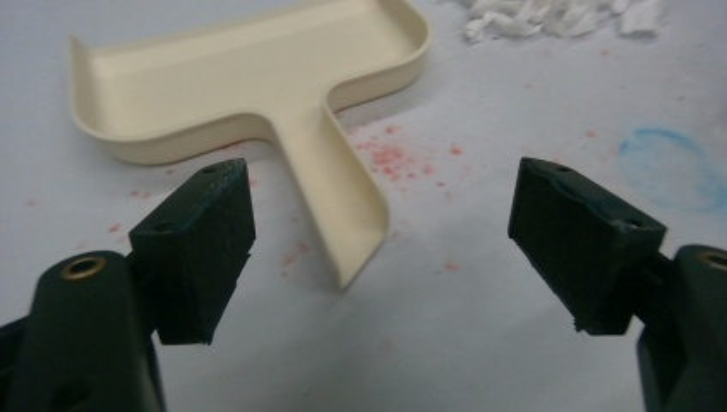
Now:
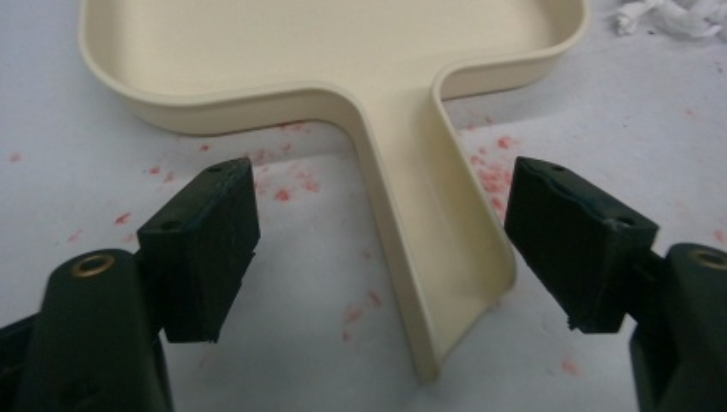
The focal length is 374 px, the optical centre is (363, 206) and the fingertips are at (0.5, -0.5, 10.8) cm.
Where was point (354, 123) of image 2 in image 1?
[273, 135]
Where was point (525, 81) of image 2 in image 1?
[400, 85]
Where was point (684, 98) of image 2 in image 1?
[523, 77]
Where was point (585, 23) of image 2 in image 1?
[430, 34]
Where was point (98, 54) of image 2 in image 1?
[81, 116]
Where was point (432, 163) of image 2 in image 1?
[337, 152]
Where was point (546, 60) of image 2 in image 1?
[408, 66]
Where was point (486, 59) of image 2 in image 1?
[360, 72]
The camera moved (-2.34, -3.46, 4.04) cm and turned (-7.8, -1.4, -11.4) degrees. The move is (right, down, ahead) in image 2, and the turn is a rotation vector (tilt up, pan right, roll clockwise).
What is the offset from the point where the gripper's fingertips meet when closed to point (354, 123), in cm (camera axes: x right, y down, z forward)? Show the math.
In image 1: (273, 135)
Lens distortion: small
With the camera's turn undone = (273, 135) rotated by (7.8, 1.4, 11.4) degrees = (301, 65)
Disparity in y = 65 - 123 = -58 px
Pixels from centre = 65 - 206 = -141 px
Depth = (focal length * move down - pixels from centre * move ahead) / disparity = (374 * (-3.46) - (-141) * 4.04) / (-58) = (-1294.04 - (-569.64)) / (-58) = -724.4 / (-58) = 12.5 cm
Right of the camera = (x - centre x) * depth / focal length = (354 - 363) * 12.5 / 374 = -0.3 cm
Down from the camera = (y - centre y) * depth / focal length = (123 - 206) * 12.5 / 374 = -2.8 cm
Offset = (right, down, depth) - fingertips = (-0.3, -2.8, 12.5) - (0.5, -0.5, 10.8) = (-0.8, -2.3, 1.7) cm
If I closed now, would that point be between the fingertips? no
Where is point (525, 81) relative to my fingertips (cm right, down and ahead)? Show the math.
In image 1: (400, 85)
Lens distortion: small
With the camera's turn undone = (400, 85) rotated by (7.8, 1.4, 11.4) degrees = (441, 37)
Disparity in x = 441 - 525 = -84 px
Pixels from centre = 441 - 363 = 78 px
Depth = (focal length * move right - pixels from centre * move ahead) / disparity = (374 * (-2.34) - 78 * 4.04) / (-84) = (-875.16 - 315.12) / (-84) = -1190.28 / (-84) = 14.2 cm
Right of the camera = (x - centre x) * depth / focal length = (525 - 363) * 14.2 / 374 = 6.2 cm
Down from the camera = (y - centre y) * depth / focal length = (81 - 206) * 14.2 / 374 = -4.7 cm
Offset = (right, down, depth) - fingertips = (6.2, -4.7, 14.2) - (0.5, -0.5, 10.8) = (5.7, -4.2, 3.4) cm
If I closed now, would that point be between the fingertips? no
